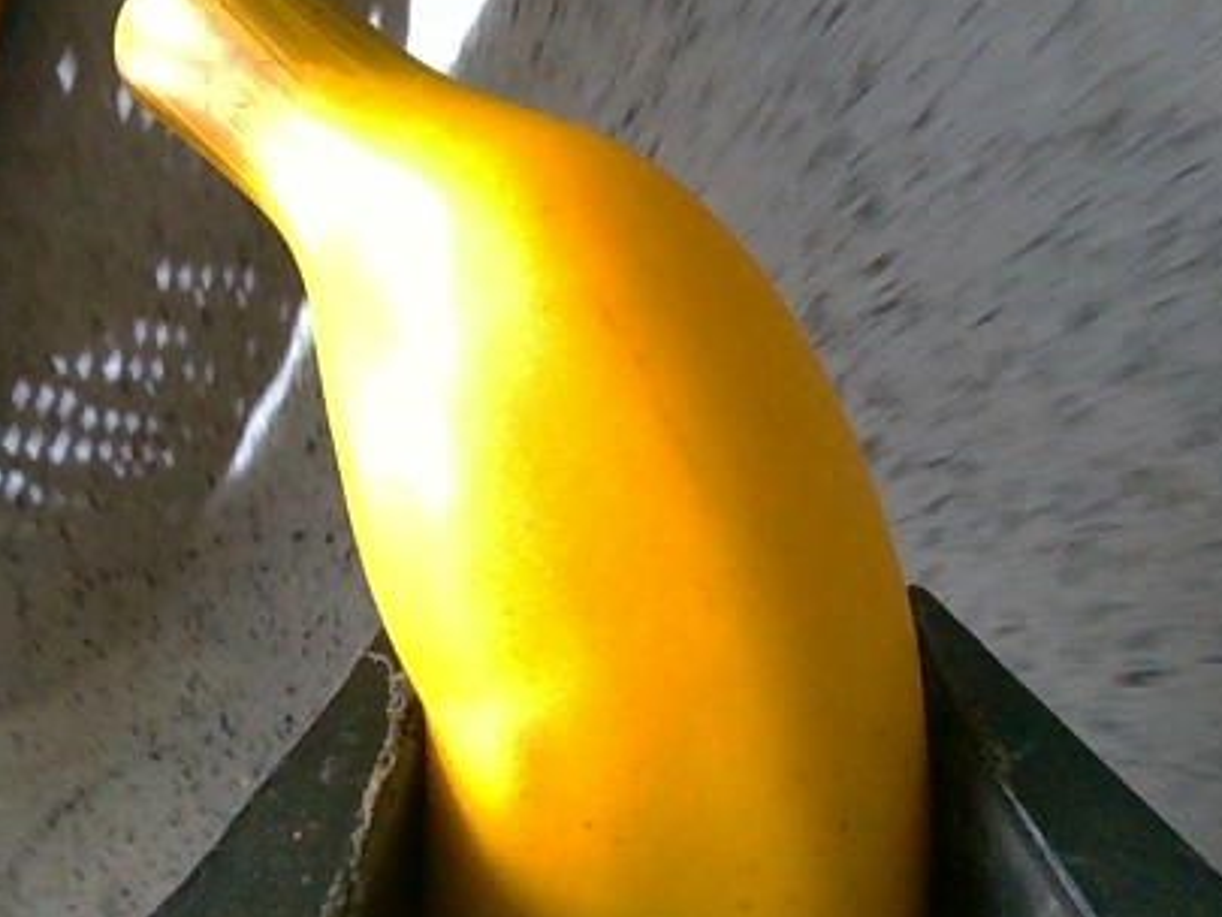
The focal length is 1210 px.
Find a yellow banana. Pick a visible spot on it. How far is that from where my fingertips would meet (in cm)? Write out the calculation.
Where the fingertips would meet: at (663, 633), depth ≈ 10.0 cm
Yellow banana: at (623, 532), depth ≈ 7.1 cm
Forward = object depth - fingertip depth = 7.1 - 10.0 = -2.9 cm
Right of the fingertips ≈ -0.5 cm
Down from the fingertips ≈ -1.3 cm
Total distance = √(forward² + right² + down²) = √((-2.9)² + (-0.5)² + (-1.3)²) = 3.2 cm
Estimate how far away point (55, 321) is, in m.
0.213
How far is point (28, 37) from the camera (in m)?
0.215
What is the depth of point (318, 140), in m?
0.086
